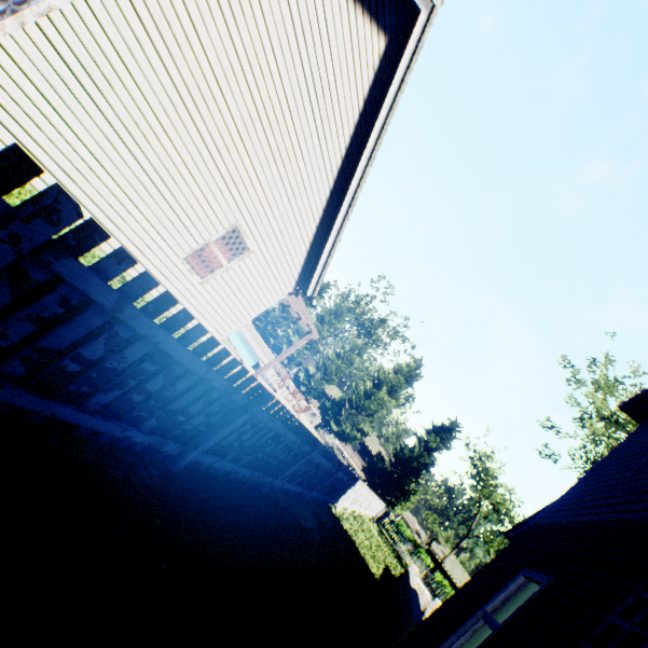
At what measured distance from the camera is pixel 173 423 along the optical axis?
10.3 ft

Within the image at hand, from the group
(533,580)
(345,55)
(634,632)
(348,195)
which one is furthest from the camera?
(348,195)

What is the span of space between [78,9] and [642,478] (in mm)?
9264

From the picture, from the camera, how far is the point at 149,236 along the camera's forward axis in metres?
6.80

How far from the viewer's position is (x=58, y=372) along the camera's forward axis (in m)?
2.09

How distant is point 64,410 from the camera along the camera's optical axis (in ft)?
7.40

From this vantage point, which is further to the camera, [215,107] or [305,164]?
[305,164]

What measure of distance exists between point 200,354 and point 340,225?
281 inches

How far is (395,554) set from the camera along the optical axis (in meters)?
22.5

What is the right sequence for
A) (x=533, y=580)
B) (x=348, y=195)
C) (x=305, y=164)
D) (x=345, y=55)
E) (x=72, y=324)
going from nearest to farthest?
(x=72, y=324) → (x=533, y=580) → (x=345, y=55) → (x=305, y=164) → (x=348, y=195)

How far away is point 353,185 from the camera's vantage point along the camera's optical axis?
848 centimetres

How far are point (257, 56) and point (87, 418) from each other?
6238 mm

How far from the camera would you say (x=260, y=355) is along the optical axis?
103 ft

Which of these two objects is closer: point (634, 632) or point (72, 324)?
point (72, 324)

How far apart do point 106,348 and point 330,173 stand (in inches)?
291

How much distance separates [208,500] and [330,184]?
737 cm

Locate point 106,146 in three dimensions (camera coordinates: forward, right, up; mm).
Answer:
(5449, -3459, 2814)

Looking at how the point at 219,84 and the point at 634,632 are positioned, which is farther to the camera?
the point at 219,84

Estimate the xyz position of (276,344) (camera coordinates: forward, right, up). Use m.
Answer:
(40.21, -5.60, -2.44)

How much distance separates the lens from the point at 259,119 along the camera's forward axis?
655 centimetres

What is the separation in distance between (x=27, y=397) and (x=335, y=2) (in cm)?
744

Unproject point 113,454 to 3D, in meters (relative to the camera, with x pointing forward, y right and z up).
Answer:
(2.83, -1.76, -1.09)

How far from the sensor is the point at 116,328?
213 centimetres
